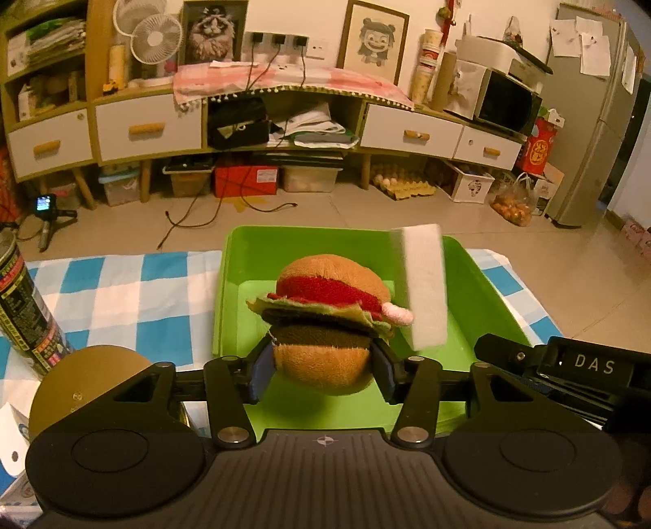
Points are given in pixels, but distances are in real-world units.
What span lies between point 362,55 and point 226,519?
4.611 ft

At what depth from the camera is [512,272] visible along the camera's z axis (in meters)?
0.420

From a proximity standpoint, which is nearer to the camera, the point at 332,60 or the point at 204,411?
the point at 204,411

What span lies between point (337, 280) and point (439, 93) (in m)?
1.369

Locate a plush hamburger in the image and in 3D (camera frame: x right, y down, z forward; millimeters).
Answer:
(326, 322), at (1, 22, 141)

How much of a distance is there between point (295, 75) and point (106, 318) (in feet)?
3.062

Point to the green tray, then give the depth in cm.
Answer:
(261,252), 29.7 cm

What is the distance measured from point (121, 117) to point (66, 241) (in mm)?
445

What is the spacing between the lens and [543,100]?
126.1 centimetres

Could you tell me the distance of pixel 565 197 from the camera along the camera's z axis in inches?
54.11

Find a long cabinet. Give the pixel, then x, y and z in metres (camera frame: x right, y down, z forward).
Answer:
(147,130), at (-0.560, -0.455, 0.761)

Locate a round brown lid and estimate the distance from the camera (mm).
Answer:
[81, 383], 99 mm

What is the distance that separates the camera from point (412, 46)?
1.047 m

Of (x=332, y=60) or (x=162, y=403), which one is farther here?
(x=332, y=60)

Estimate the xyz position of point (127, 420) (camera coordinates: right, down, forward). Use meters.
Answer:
(-0.048, 0.035, 0.056)

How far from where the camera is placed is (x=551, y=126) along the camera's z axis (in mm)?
1202

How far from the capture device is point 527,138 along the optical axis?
123.8 cm

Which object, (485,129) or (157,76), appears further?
(485,129)

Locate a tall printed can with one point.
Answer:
(25, 309)

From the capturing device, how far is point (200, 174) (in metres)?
0.950

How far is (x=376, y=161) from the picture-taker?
4.210 feet

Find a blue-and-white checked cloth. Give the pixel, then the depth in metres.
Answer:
(122, 293), 0.270 metres

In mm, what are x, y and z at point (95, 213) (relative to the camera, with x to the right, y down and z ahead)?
(-835, -227, 862)
